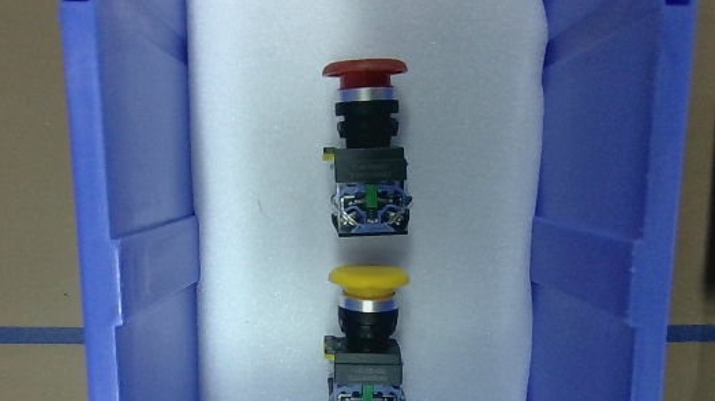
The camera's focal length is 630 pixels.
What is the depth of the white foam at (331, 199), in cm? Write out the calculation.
True size ≈ 16.9 cm
Opposite edges: (195, 199), (534, 199)
Size in the image = 534 − 195 = 339 px
Distance = focal length × true size / size in the image = 630 × 16.9 / 339 = 31.4 cm
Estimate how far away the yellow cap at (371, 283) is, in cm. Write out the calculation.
True size ≈ 3.4 cm
Opposite edges: (334, 283), (407, 283)
Size in the image = 407 − 334 = 73 px
Distance = focal length × true size / size in the image = 630 × 3.4 / 73 = 29.3 cm
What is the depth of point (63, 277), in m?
0.349
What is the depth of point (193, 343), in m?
0.318
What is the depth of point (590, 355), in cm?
25.2
